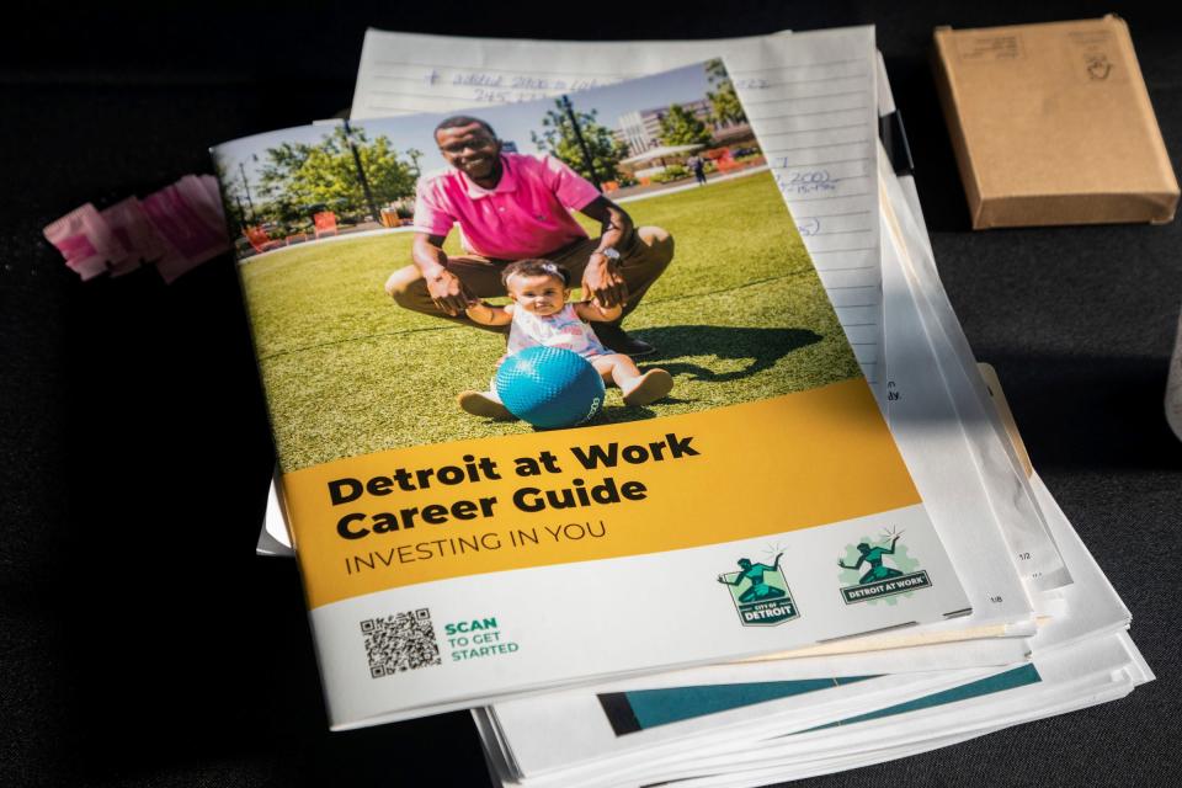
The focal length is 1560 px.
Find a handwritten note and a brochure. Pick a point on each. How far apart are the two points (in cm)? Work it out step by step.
Handwritten note: pixel (770, 86), depth ~ 65.4 cm
Brochure: pixel (563, 399), depth ~ 57.4 cm
Gap in the image plane ~ 15.6 cm
Depth gap = 65.4 - 57.4 = 8.0 cm
Distance = sqrt(gap in the image plane**2 + depth gap**2) = sqrt(15.6**2 + 8.0**2) = 17.5 cm
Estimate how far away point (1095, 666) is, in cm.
54.5
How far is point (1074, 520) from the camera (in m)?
0.584
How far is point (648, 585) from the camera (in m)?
0.538
